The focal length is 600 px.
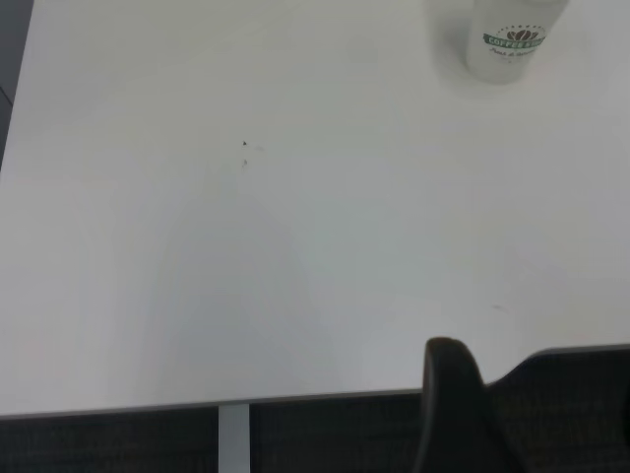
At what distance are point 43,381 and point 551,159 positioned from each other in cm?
45.5

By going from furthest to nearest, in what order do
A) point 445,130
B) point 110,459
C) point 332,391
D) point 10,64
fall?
point 110,459
point 10,64
point 445,130
point 332,391

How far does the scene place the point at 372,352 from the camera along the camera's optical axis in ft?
1.520

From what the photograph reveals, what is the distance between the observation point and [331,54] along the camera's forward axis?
0.588 m

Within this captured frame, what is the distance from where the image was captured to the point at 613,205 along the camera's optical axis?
0.517 metres

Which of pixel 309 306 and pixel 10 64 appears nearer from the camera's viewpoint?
pixel 309 306

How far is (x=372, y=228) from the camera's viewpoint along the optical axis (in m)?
0.508

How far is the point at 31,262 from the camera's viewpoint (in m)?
0.496

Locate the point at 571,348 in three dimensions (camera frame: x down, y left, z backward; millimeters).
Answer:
(80, -191, -465)

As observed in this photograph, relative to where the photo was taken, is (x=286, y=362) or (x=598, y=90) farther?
(x=598, y=90)

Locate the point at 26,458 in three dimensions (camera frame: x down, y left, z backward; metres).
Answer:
(0.406, 0.557, -1.146)

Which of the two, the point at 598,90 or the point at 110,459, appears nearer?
the point at 598,90

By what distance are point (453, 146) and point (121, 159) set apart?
0.971 ft

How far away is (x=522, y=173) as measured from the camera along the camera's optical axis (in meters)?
0.531

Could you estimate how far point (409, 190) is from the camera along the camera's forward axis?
524 mm

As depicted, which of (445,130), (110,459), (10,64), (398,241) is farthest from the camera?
(110,459)

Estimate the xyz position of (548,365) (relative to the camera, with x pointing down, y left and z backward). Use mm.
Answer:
(241, -450, -1206)

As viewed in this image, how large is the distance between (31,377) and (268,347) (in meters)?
0.177

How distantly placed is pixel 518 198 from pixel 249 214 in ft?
0.757

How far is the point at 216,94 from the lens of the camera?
569 mm

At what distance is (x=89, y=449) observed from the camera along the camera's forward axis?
3.777 ft

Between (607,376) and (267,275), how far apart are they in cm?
96.1

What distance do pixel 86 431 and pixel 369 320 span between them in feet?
2.945
